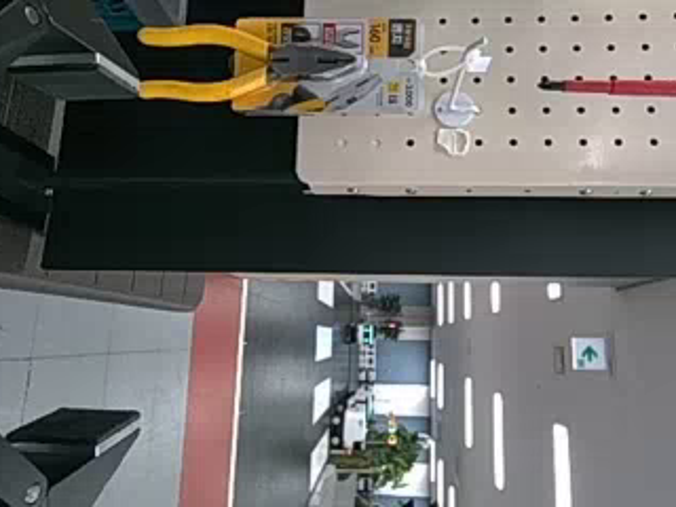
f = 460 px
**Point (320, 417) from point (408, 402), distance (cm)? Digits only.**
125.6

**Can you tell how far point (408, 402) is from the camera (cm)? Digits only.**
580.7

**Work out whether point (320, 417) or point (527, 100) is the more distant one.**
point (320, 417)

